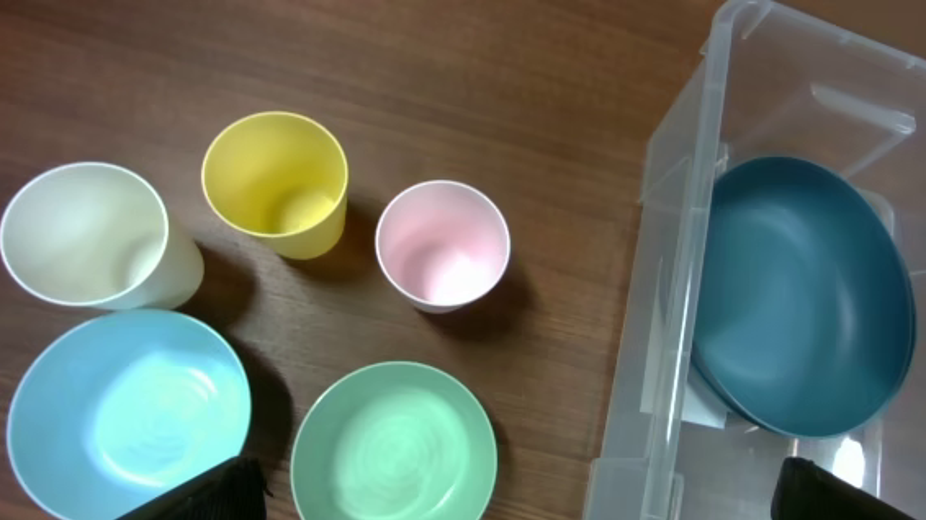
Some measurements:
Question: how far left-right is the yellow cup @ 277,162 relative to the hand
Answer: left by 15.8 centimetres

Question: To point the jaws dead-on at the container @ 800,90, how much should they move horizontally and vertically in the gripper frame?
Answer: right by 19.9 centimetres / up by 3.8 centimetres

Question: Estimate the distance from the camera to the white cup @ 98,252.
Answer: about 32.1 centimetres

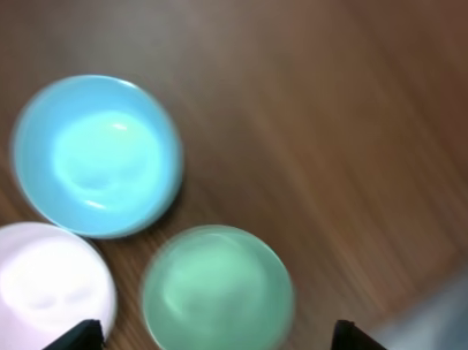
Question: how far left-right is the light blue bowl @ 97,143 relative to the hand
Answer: left by 10.5 centimetres

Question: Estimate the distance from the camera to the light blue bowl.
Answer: about 31.9 centimetres

